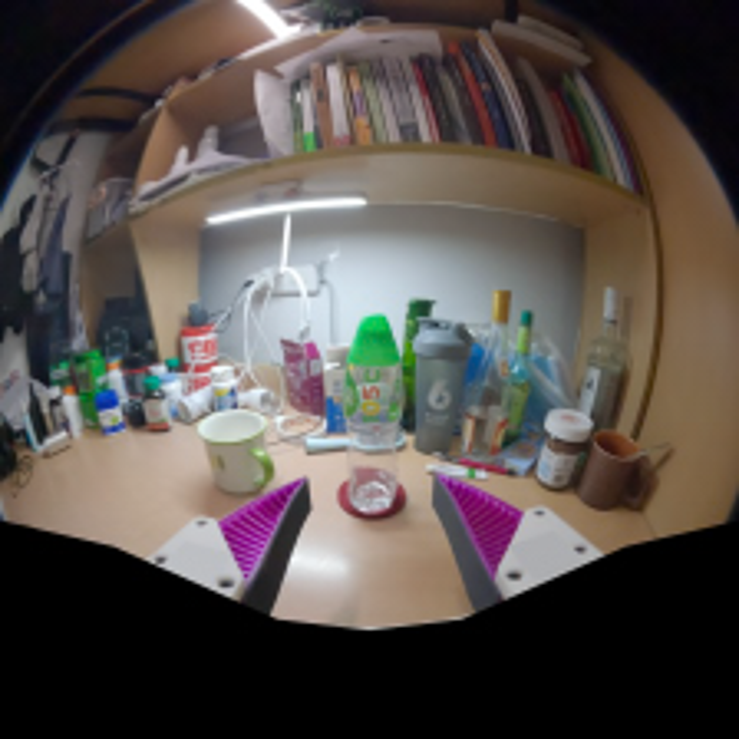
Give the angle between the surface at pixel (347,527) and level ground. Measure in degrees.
0
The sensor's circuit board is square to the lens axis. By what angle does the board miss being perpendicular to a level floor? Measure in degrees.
16
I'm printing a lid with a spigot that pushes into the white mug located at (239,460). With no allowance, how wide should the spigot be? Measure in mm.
92
